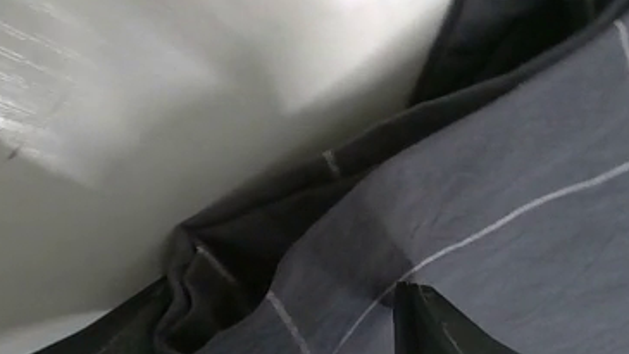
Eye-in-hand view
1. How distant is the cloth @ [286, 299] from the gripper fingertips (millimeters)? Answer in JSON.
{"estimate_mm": 16}
